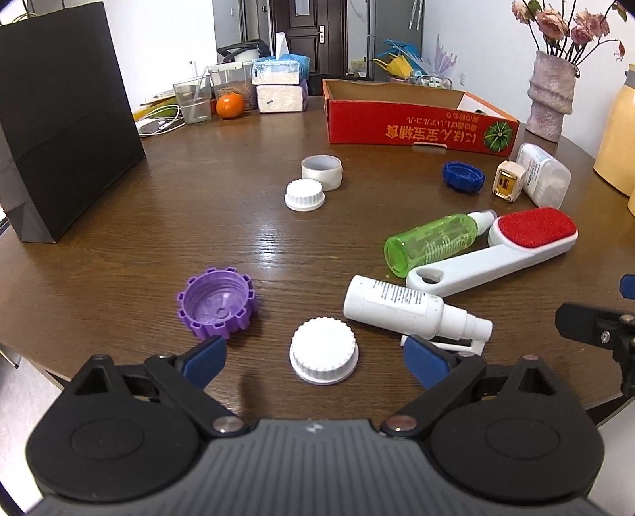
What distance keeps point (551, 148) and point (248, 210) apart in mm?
718

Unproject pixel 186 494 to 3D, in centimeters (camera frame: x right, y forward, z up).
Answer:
(-2.2, 3.6, -3.9)

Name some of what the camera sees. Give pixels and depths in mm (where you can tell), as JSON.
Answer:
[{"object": "purple cap", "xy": [216, 303], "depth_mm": 204}, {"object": "white spray bottle", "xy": [401, 307], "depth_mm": 171}, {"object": "white ribbed cap", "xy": [324, 350], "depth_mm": 163}, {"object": "black paper bag", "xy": [60, 119]}, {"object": "white ring", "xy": [322, 172]}]

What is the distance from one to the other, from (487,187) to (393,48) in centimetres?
276.8

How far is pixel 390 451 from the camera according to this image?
50 mm

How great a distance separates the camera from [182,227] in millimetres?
284

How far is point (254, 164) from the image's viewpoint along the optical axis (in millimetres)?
385

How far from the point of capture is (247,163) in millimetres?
388

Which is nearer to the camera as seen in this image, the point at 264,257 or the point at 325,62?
the point at 264,257

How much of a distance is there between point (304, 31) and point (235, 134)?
15.121 ft

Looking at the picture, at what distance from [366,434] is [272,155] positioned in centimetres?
40.4

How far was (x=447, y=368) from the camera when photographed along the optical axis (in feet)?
0.321

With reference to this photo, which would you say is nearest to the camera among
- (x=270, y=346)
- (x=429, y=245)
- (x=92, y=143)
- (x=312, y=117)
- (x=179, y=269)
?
(x=270, y=346)

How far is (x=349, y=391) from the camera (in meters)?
0.161

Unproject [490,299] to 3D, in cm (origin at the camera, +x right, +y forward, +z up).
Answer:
(13.7, 20.3, -2.7)

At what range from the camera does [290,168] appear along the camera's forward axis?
1.210ft

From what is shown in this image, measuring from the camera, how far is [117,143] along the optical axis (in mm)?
380

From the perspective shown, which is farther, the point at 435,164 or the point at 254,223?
the point at 435,164
